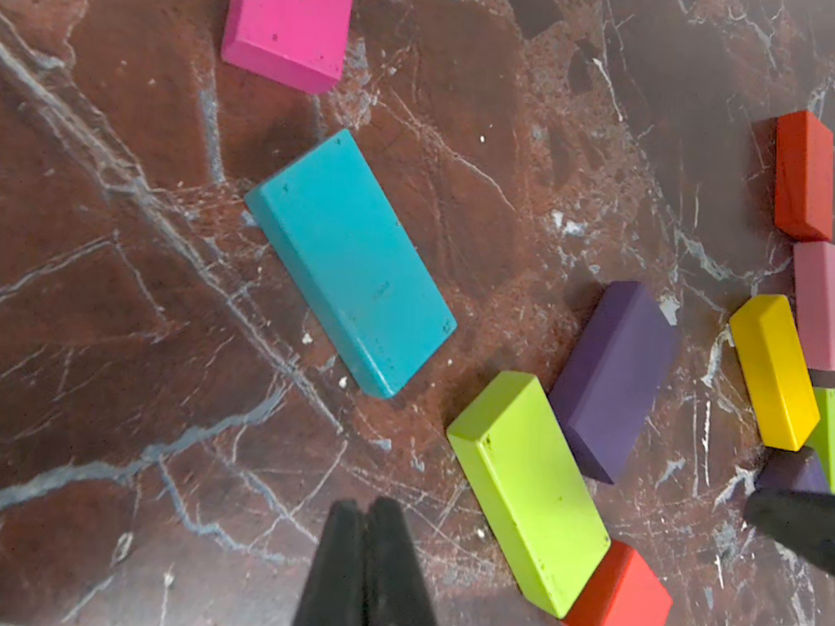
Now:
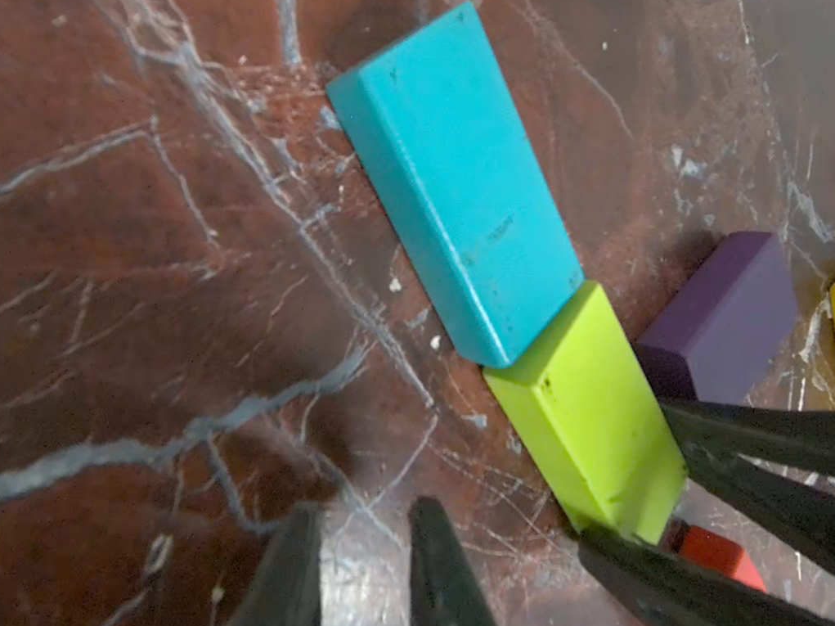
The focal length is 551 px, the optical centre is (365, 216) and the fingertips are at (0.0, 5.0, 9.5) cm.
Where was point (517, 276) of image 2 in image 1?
[395, 327]
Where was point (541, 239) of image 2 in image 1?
[416, 298]
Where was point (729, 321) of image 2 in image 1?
[621, 356]
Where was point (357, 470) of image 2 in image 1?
[279, 485]
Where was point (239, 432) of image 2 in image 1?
[183, 455]
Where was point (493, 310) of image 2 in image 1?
[377, 353]
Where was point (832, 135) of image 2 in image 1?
[720, 186]
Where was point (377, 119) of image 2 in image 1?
[277, 221]
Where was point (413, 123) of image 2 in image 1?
[304, 223]
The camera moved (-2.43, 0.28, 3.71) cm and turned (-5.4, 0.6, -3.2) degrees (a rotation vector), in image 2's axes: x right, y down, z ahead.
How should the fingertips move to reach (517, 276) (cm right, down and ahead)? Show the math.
In image 1: (395, 327)
Lens distortion: small
Corrected for the turn = (395, 327) rotated by (5.4, -0.6, 3.2) degrees = (384, 275)
Parallax in x = 384 - 517 = -133 px
Pixels from centre = 384 - 365 = 19 px
Depth = (focal length * move right - pixels from centre * move ahead) / parallax = (551 * (-2.43) - 19 * 3.71) / (-133) = (-1338.93 - 70.49) / (-133) = -1409.42 / (-133) = 10.6 cm
Right of the camera = (x - centre x) * depth / focal length = (517 - 365) * 10.6 / 551 = 2.9 cm
Down from the camera = (y - centre y) * depth / focal length = (276 - 216) * 10.6 / 551 = 1.2 cm
From the fingertips = (right, down, depth) - fingertips = (2.9, 1.2, 10.6) - (0.0, 5.0, 9.5) = (2.9, -3.8, 1.1) cm
Would the fingertips close on that exact spot? no
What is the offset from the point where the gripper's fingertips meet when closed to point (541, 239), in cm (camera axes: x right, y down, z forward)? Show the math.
In image 1: (416, 298)
Lens distortion: small
Corrected for the turn = (416, 298) rotated by (5.4, -0.6, 3.2) degrees = (407, 248)
Parallax in x = 407 - 541 = -134 px
Pixels from centre = 407 - 365 = 42 px
Depth = (focal length * move right - pixels from centre * move ahead) / parallax = (551 * (-2.43) - 42 * 3.71) / (-134) = (-1338.93 - 155.82) / (-134) = -1494.75 / (-134) = 11.2 cm
Right of the camera = (x - centre x) * depth / focal length = (541 - 365) * 11.2 / 551 = 3.6 cm
Down from the camera = (y - centre y) * depth / focal length = (239 - 216) * 11.2 / 551 = 0.5 cm
From the fingertips = (right, down, depth) - fingertips = (3.6, 0.5, 11.2) - (0.0, 5.0, 9.5) = (3.6, -4.5, 1.7) cm
Would the fingertips close on that exact spot? no
